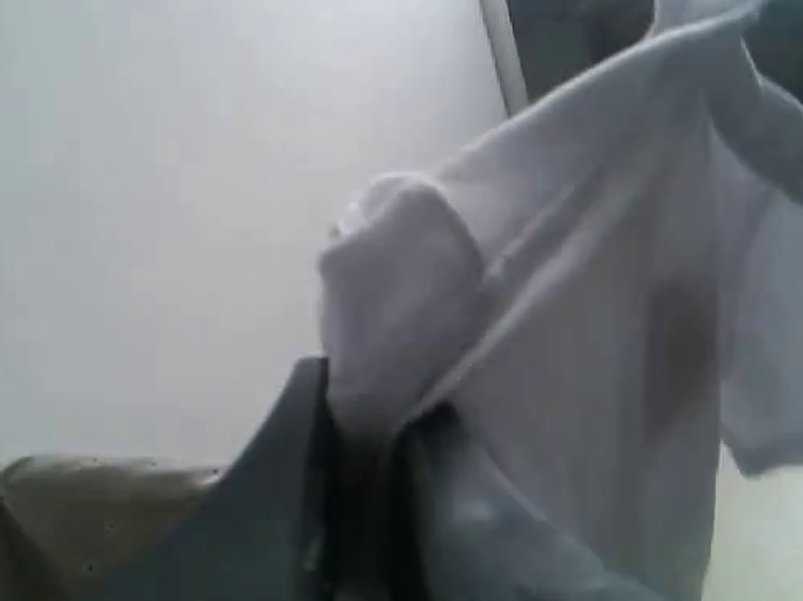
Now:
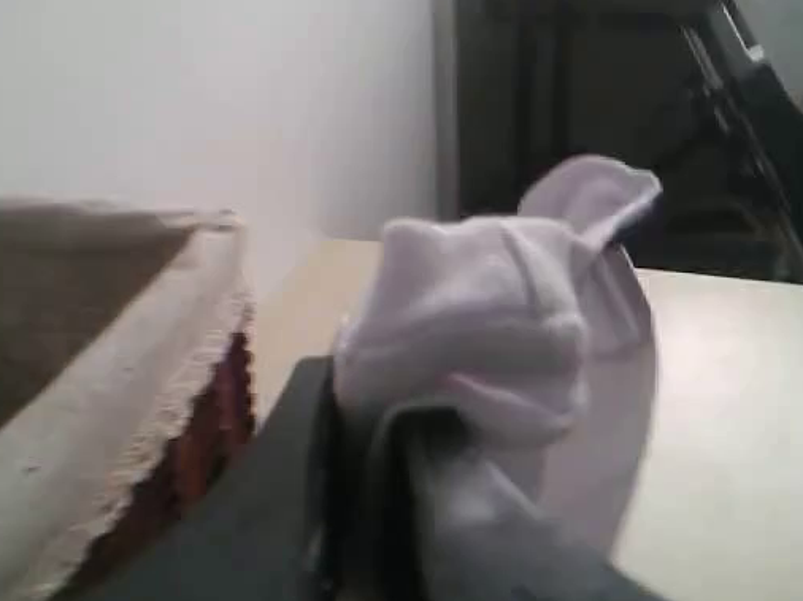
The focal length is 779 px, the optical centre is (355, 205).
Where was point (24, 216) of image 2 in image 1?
[84, 477]
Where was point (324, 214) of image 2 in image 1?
hidden
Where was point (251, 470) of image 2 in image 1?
on the gripper
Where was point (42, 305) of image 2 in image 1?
[105, 557]
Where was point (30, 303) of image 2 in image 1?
[96, 556]
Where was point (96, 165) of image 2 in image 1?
[179, 390]
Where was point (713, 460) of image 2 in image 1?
out of view
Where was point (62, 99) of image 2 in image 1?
[143, 337]
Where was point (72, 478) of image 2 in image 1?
out of view
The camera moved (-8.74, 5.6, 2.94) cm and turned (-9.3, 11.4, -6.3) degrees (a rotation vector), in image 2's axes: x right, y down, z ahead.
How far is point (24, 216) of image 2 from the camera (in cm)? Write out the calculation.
Same point in image 1: (84, 477)
Lens distortion: small
Corrected for the turn = (84, 477) rotated by (9.3, -11.4, 6.3) degrees = (-113, 319)
Disparity in x = -113 − 24 = -137 px
Pixels from centre = -113 − 355 = -468 px
Depth = (focal length × move right − pixels from centre × move ahead) ÷ disparity = (779 × (-8.74) − (-468) × 2.94) ÷ (-137) = (-6808.46 − (-1375.92)) ÷ (-137) = -5432.54 ÷ (-137) = 39.7 cm
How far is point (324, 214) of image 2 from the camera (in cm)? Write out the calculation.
Same point in image 1: hidden, so can't triangulate
Depth ≈ 103.6 cm
